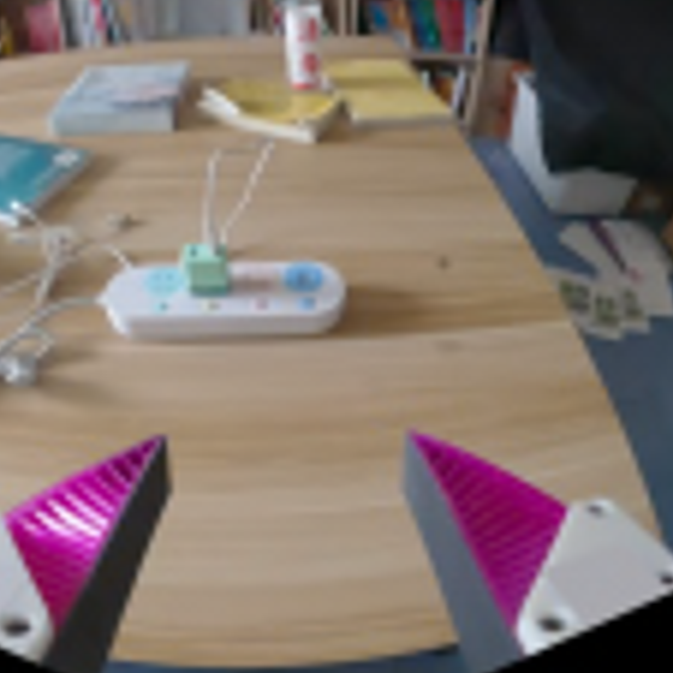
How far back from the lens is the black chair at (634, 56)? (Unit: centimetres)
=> 160 cm or so.
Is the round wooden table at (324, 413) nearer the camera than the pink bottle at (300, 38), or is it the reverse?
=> The round wooden table.
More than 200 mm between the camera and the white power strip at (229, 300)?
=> yes
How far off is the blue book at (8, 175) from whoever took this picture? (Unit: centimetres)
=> The camera is 60 cm from the blue book at (8, 175).
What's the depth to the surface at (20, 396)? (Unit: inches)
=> I'd estimate 16 in.
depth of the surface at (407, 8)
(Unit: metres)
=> Roughly 1.85 m.
